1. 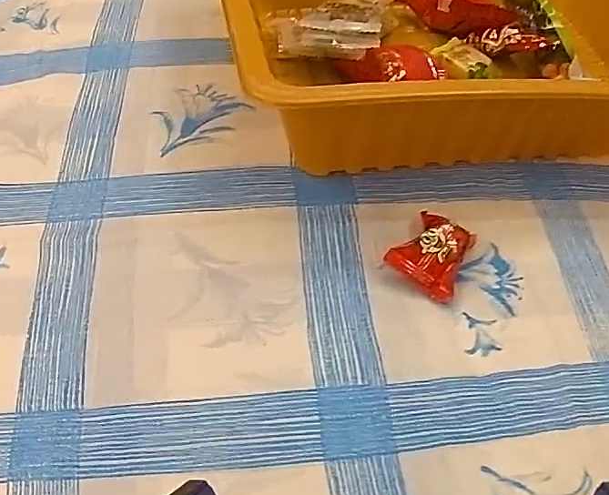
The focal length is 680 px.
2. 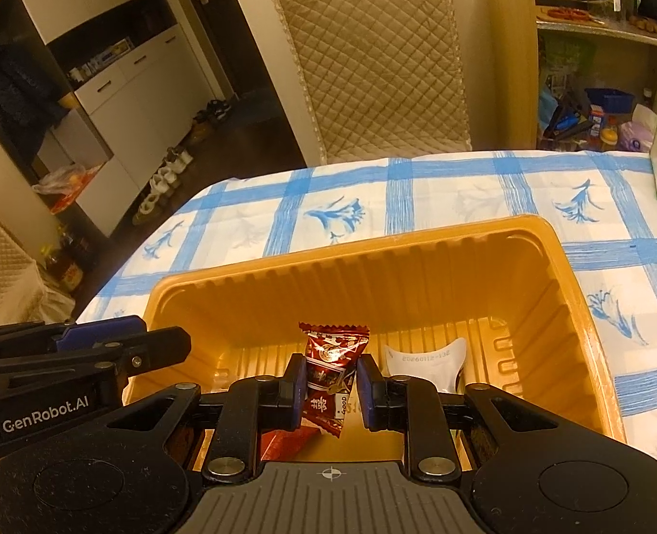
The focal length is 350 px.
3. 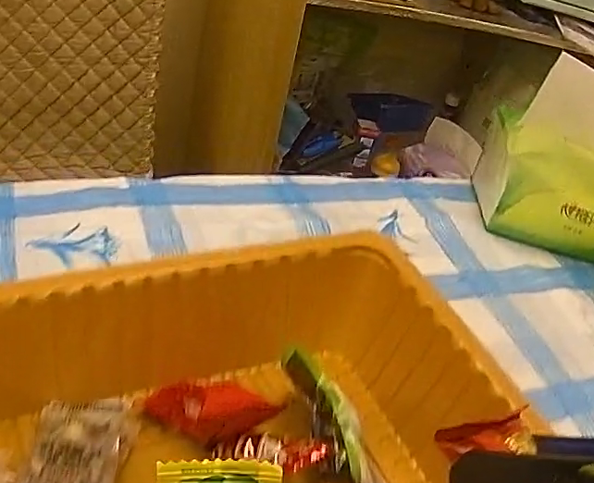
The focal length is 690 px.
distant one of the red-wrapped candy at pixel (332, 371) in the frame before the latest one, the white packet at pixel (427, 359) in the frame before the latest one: The white packet.
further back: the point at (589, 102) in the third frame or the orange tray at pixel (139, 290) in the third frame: The point at (589, 102) in the third frame.
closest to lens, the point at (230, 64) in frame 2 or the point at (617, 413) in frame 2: The point at (617, 413) in frame 2.
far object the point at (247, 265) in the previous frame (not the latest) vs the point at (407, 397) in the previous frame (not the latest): The point at (247, 265) in the previous frame (not the latest).
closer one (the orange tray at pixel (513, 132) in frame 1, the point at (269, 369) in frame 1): The point at (269, 369) in frame 1.
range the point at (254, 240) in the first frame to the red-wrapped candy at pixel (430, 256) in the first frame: 3.0in.
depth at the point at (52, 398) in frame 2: 3.3in.
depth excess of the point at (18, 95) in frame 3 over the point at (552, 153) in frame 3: 18.4in.
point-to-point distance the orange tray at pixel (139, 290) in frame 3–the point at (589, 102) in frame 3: 16.0in.
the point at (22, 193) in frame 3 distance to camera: 18.7in.
